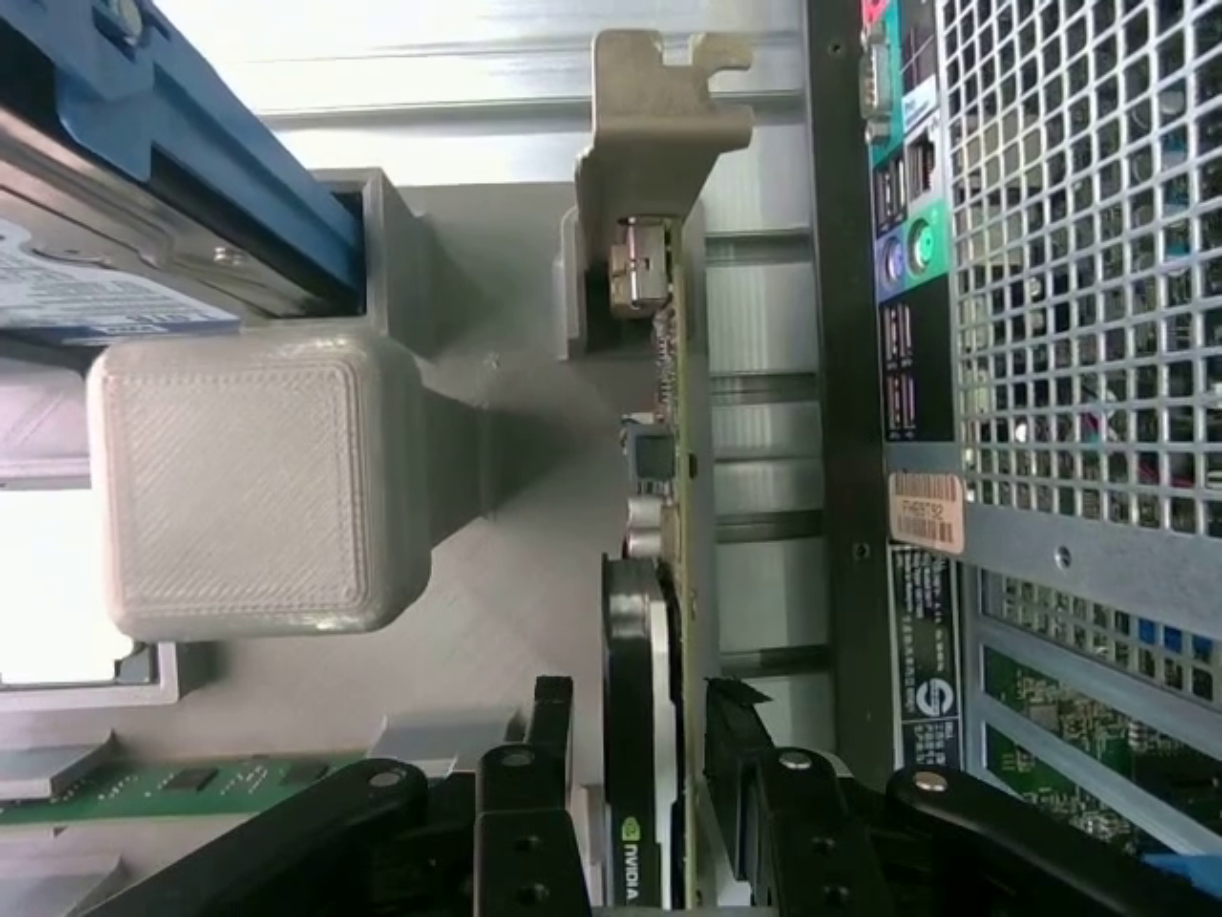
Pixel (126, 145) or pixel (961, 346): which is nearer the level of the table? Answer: Pixel (961, 346)
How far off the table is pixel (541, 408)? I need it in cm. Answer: 0.0 centimetres
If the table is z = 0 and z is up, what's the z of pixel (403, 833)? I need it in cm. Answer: 11.5 centimetres
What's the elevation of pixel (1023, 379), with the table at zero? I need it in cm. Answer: 7.8 centimetres
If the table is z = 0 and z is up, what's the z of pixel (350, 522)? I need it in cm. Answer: 14.3 centimetres
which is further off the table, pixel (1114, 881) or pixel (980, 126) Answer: Pixel (1114, 881)
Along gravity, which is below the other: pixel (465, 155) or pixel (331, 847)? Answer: Pixel (465, 155)
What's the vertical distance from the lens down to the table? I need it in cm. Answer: 21.3 centimetres
